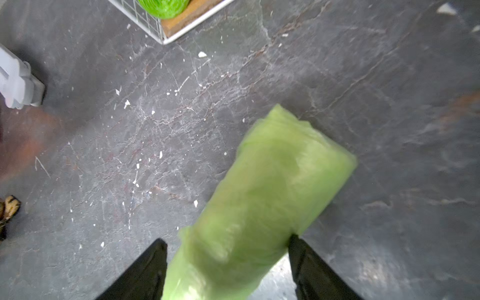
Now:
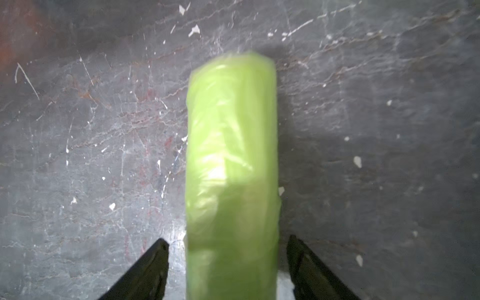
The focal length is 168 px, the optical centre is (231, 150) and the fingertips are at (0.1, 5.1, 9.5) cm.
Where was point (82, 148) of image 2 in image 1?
[79, 206]
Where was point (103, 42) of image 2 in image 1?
[79, 127]
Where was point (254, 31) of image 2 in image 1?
[158, 94]
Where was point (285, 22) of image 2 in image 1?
[174, 82]
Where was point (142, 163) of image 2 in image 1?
[114, 207]
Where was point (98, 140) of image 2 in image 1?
[87, 198]
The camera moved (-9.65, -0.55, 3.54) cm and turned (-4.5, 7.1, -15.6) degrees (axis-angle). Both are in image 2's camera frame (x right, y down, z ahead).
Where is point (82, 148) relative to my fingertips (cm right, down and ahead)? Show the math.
Same point in image 1: (79, 206)
Lens distortion: small
Corrected for the turn = (79, 206) rotated by (4.5, -7.1, 15.6) degrees = (30, 148)
Disparity in x = 30 - 82 = -52 px
Pixels from centre = 30 - 231 = -201 px
Depth = (focal length * move right - pixels from centre * move ahead) / disparity = (168 * (-9.65) - (-201) * 3.54) / (-52) = (-1621.2 - (-711.54)) / (-52) = -909.66 / (-52) = 17.5 cm
Right of the camera = (x - centre x) * depth / focal length = (82 - 231) * 17.5 / 168 = -15.5 cm
Down from the camera = (y - centre y) * depth / focal length = (148 - 150) * 17.5 / 168 = -0.2 cm
Offset = (right, down, depth) - fingertips = (-15.5, -0.2, 17.5) - (0.1, 5.1, 9.5) = (-15.6, -5.3, 8.0) cm
Between the fingers? no
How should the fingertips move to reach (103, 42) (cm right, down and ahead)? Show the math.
Same point in image 1: (79, 127)
Lens distortion: small
Corrected for the turn = (79, 127) rotated by (4.5, -7.1, 15.6) degrees = (48, 60)
Disparity in x = 48 - 103 = -55 px
Pixels from centre = 48 - 231 = -183 px
Depth = (focal length * move right - pixels from centre * move ahead) / disparity = (168 * (-9.65) - (-183) * 3.54) / (-55) = (-1621.2 - (-647.82)) / (-55) = -973.38 / (-55) = 17.7 cm
Right of the camera ~ -13.4 cm
Down from the camera ~ -10.6 cm
Offset = (right, down, depth) - fingertips = (-13.4, -10.6, 17.7) - (0.1, 5.1, 9.5) = (-13.5, -15.7, 8.2) cm
Between the fingers? no
